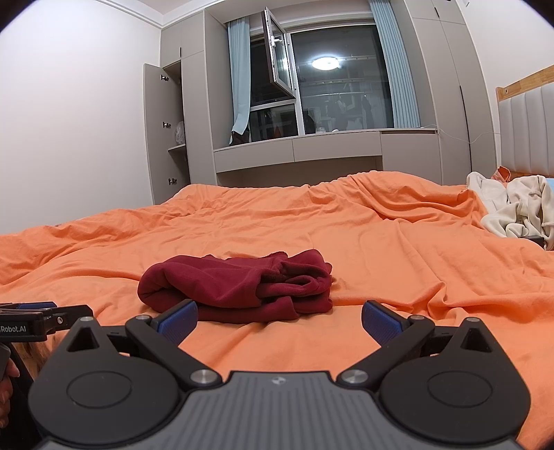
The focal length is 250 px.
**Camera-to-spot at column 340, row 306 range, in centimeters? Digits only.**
32.2

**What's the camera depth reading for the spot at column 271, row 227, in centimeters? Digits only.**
92.0

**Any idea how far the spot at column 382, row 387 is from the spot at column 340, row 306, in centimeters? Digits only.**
28.1

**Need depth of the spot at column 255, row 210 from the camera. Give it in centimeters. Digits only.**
112.3

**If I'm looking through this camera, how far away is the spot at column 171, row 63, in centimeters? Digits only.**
197.1

